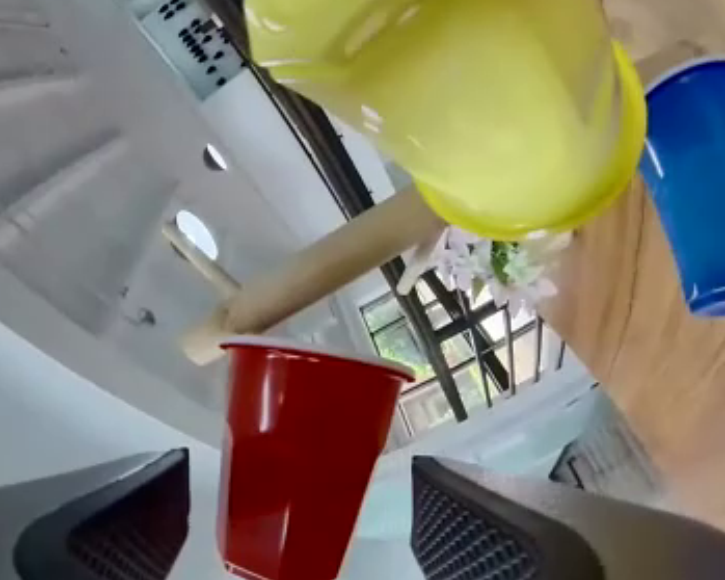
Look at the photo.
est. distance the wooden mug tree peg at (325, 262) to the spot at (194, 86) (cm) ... 778
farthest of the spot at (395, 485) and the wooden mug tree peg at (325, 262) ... spot at (395, 485)
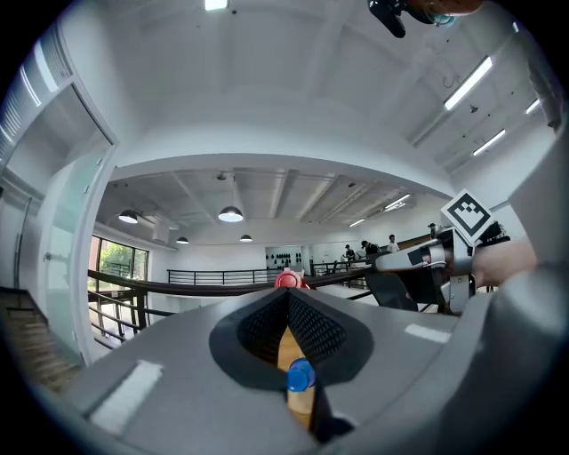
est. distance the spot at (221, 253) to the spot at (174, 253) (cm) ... 253
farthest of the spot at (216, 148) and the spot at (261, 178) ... spot at (261, 178)
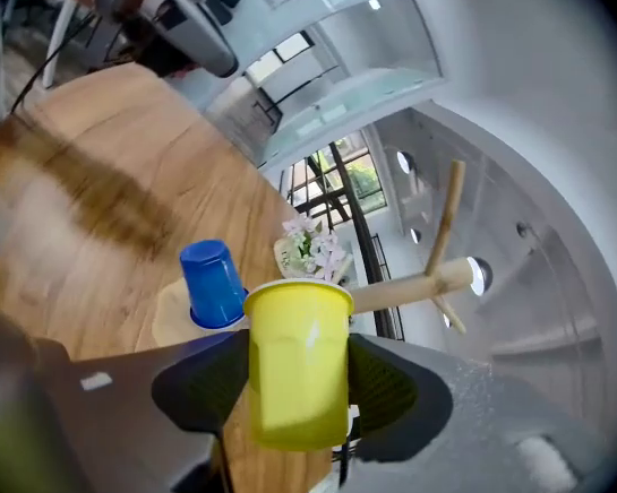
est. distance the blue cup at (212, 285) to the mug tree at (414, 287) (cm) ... 17
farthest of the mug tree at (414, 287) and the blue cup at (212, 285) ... blue cup
